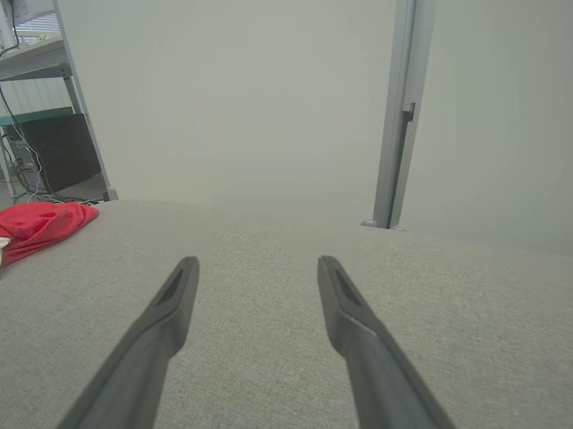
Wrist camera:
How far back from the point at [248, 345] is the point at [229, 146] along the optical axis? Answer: 60.3 centimetres.
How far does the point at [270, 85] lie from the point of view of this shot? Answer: 71.9 centimetres.
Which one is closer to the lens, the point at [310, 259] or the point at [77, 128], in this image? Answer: The point at [310, 259].
